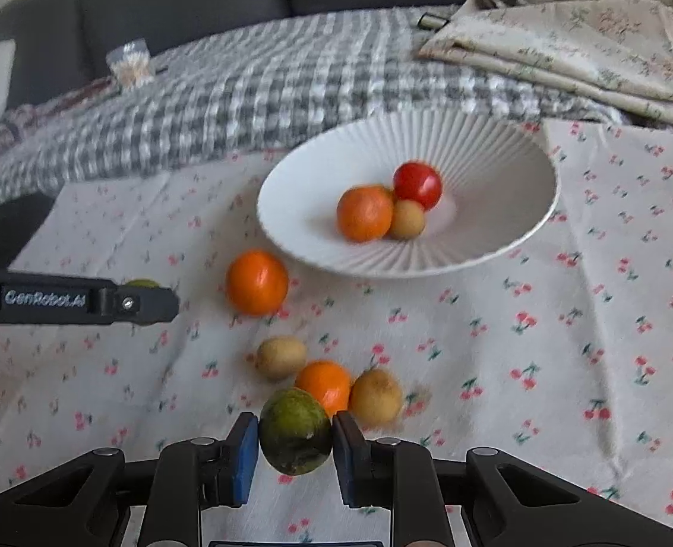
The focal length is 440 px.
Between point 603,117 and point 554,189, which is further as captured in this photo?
point 603,117

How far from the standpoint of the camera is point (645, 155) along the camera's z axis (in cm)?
31.3

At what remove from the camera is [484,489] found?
0.242 feet

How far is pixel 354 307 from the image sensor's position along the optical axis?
27.6 cm

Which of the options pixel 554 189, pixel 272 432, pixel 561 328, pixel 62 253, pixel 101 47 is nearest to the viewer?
pixel 272 432

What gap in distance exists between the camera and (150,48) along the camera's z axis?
915mm

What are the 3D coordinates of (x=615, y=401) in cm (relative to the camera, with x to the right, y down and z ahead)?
(14.5, 6.1, 18.8)

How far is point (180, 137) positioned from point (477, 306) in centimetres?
38.9

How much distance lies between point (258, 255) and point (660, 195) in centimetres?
31.6

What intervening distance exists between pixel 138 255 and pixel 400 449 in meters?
0.35

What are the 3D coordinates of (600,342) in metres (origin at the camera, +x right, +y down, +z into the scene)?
(0.150, 0.035, 0.216)

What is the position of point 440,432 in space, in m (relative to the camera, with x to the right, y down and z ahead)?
(0.051, 0.075, 0.201)

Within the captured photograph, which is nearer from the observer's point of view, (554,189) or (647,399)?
(647,399)

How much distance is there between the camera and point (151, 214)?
1.410 feet

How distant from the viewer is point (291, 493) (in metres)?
0.19

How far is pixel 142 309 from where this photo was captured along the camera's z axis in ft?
0.64

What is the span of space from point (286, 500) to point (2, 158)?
0.89m

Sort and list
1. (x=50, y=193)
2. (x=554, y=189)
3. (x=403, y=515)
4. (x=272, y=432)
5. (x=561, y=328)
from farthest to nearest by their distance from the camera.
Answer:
(x=50, y=193) → (x=554, y=189) → (x=561, y=328) → (x=272, y=432) → (x=403, y=515)

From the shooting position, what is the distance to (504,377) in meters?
0.21

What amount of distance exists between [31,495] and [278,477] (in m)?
0.16

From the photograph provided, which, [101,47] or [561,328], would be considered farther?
[101,47]

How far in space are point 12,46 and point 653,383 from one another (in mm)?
1534

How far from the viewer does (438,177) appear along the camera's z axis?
0.32 metres
